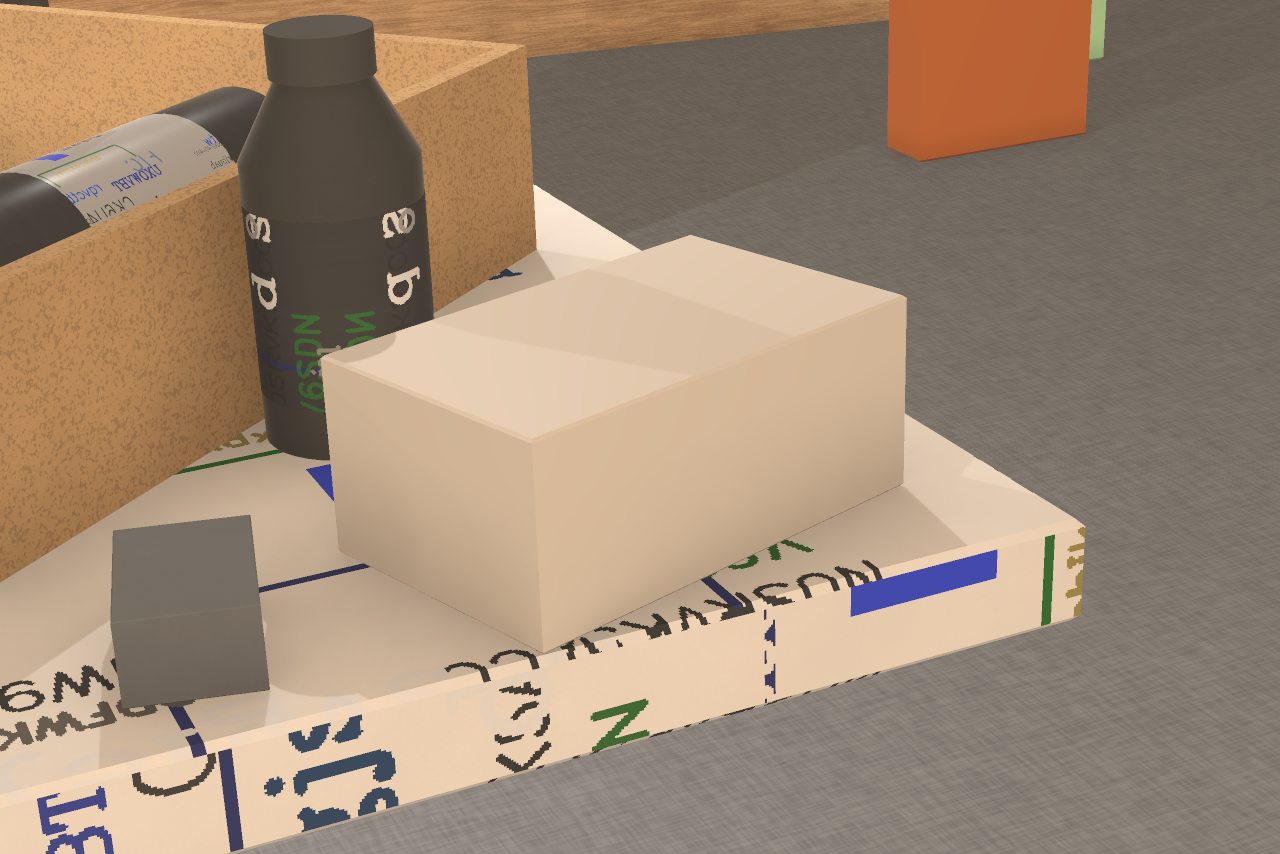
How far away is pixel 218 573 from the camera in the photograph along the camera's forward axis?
495 millimetres

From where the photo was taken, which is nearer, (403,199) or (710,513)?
(710,513)

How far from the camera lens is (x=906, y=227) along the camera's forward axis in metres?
2.917

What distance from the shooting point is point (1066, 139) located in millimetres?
3298

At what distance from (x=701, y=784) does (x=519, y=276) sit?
95.8 cm

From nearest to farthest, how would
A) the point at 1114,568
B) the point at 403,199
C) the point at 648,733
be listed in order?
1. the point at 648,733
2. the point at 403,199
3. the point at 1114,568

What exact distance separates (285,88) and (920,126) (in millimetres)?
2673

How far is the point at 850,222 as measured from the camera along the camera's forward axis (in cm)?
294.6

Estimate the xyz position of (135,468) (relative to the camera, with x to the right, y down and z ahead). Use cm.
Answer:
(-13.8, 1.1, 58.8)

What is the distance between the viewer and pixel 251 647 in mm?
484

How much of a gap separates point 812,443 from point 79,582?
0.620ft

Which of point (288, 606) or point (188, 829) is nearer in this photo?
point (188, 829)

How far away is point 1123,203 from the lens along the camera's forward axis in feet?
9.798

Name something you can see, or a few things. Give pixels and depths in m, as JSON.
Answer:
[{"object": "block", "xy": [187, 612], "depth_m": 0.478}]

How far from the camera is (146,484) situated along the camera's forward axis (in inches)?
23.34

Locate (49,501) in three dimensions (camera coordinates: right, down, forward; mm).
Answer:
(-153, 19, 557)

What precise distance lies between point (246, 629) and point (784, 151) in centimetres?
285.8

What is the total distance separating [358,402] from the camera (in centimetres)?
52.6
